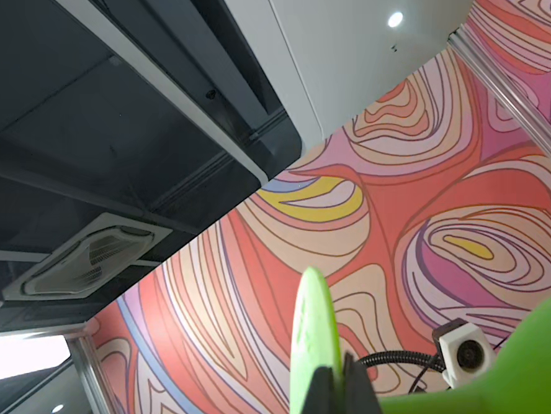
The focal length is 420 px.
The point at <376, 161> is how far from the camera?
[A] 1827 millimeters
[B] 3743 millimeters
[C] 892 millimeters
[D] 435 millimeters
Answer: C
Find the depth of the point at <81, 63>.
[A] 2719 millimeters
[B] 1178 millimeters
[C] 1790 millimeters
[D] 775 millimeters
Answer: A
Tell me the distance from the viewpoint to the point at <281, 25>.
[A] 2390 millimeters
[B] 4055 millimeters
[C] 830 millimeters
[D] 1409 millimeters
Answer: A
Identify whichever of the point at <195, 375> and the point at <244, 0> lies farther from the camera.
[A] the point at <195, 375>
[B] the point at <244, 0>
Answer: B
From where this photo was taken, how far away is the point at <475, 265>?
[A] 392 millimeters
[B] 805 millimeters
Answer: B
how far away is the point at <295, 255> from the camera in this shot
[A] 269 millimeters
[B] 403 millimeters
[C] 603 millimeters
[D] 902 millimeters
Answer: D
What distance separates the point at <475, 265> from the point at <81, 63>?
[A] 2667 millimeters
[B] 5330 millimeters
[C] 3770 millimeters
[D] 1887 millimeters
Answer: A
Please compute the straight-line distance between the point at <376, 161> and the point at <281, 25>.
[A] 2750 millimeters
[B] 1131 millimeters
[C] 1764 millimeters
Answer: C
